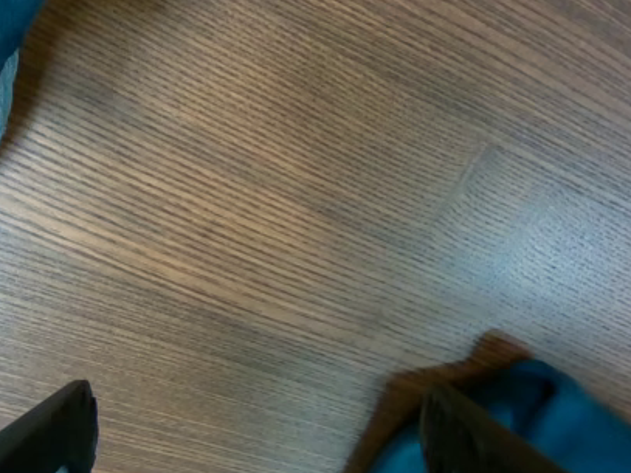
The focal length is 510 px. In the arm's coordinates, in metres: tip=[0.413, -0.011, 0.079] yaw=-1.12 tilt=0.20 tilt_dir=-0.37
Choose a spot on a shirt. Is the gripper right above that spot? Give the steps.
Shirt: pixel (557, 428)
Going straight down, the gripper lands at: (223, 242)
Offset right in the image ≈ 0.147 m
Offset up in the image ≈ -0.092 m
Image right, in the arm's axes = (cos(yaw), sin(yaw)) = (cos(-1.12), sin(-1.12)) = (0.436, -0.900)
Image up, in the arm's axes = (-sin(yaw), cos(yaw)) = (0.900, 0.436)
Move = offset right × image right + offset up × image up = 0.147 × (0.436, -0.900) + (-0.092) × (0.900, 0.436) = (-0.019, -0.172) m
New position = tip + move = (0.413, -0.011) + (-0.019, -0.172) = (0.394, -0.183) m
Distance to move = √((-0.019)² + (-0.172)²) = 0.173 m
Lined up (within 0.02 m)? 0.173 ≥ 0.02, so no
